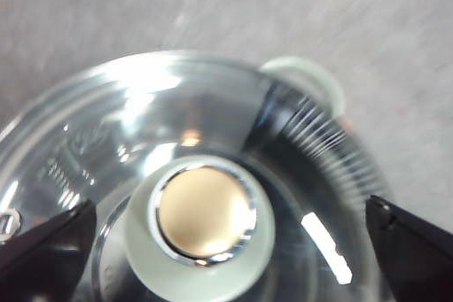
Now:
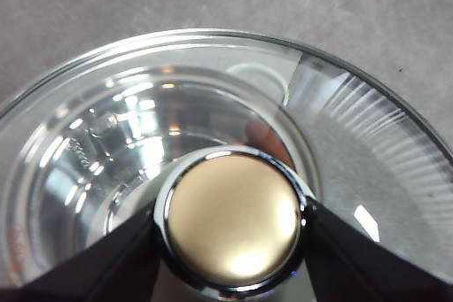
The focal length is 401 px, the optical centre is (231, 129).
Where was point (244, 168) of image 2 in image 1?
moved
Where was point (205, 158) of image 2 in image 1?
moved
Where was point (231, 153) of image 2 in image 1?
moved
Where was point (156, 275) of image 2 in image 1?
on the gripper
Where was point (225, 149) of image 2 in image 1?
moved
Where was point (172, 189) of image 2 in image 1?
moved
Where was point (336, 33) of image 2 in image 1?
[368, 15]
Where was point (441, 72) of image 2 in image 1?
out of view
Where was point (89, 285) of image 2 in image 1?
on the gripper
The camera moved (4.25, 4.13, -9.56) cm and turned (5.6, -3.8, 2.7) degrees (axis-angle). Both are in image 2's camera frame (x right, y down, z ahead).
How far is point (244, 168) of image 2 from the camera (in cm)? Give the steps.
In image 1: it moved, so can't triangulate
Depth ≈ 11.3 cm
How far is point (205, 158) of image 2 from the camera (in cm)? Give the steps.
In image 1: it moved, so can't triangulate
Depth ≈ 11.5 cm
